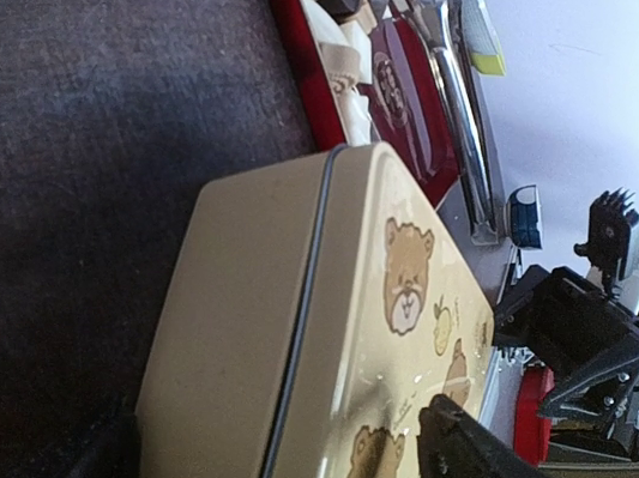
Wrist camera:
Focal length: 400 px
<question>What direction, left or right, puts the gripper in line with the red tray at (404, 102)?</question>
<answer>right</answer>
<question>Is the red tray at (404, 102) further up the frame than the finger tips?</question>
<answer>yes</answer>
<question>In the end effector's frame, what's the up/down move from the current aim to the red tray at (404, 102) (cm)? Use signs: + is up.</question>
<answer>4.3</answer>
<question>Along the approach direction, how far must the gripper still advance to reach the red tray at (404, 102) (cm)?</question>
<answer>23.1</answer>
